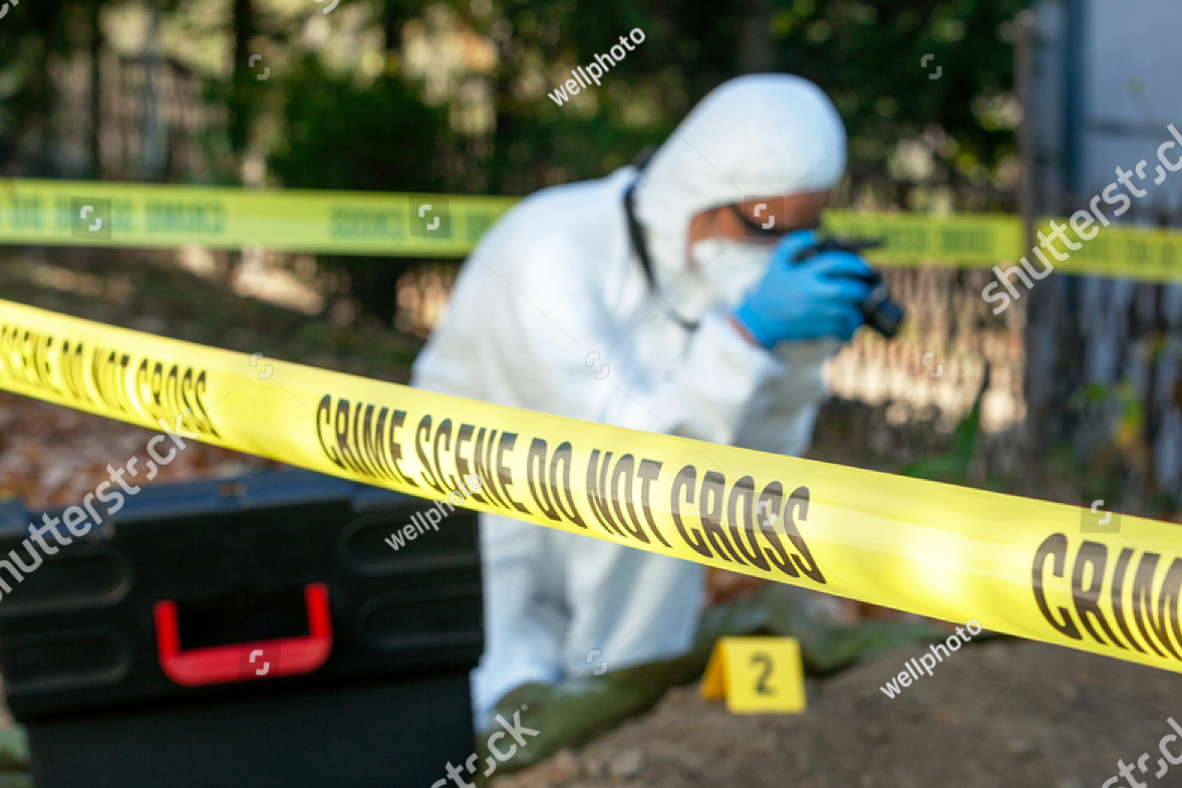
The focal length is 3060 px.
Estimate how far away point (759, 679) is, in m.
7.219
